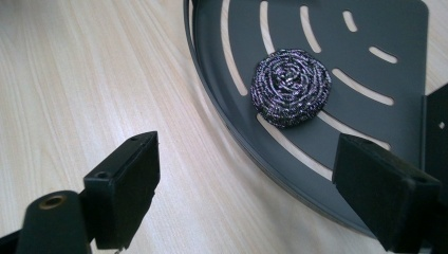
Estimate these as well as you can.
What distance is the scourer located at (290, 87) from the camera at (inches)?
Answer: 6.5
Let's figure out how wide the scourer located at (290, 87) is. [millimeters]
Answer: 57
